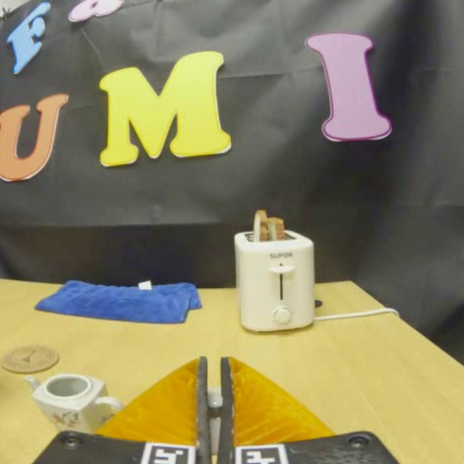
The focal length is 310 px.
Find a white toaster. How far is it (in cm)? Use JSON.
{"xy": [270, 261], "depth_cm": 47.3}
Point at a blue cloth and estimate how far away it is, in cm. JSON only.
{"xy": [126, 304], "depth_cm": 62.2}
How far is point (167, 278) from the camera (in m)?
0.781
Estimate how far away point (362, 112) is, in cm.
58.9
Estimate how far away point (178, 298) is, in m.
0.661
